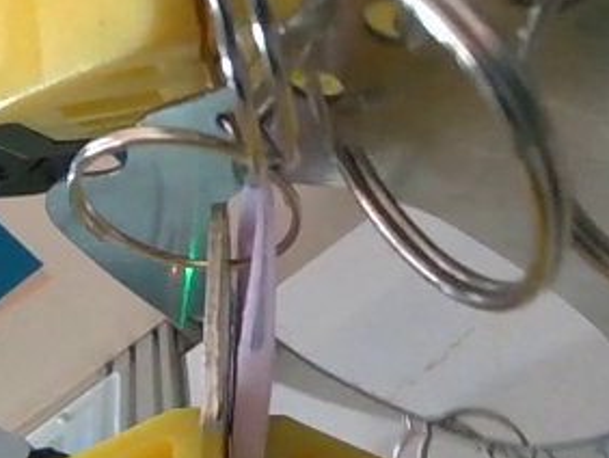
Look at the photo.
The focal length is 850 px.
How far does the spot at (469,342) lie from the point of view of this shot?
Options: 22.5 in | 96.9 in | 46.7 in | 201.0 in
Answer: 22.5 in
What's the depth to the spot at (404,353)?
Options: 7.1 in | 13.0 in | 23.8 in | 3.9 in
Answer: 23.8 in
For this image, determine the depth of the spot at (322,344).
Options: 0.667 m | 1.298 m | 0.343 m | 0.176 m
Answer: 0.667 m
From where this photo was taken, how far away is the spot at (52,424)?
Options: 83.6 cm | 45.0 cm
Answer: 83.6 cm
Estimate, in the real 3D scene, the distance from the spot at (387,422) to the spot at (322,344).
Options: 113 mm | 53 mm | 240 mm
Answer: 113 mm
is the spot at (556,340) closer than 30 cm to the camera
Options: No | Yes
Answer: No
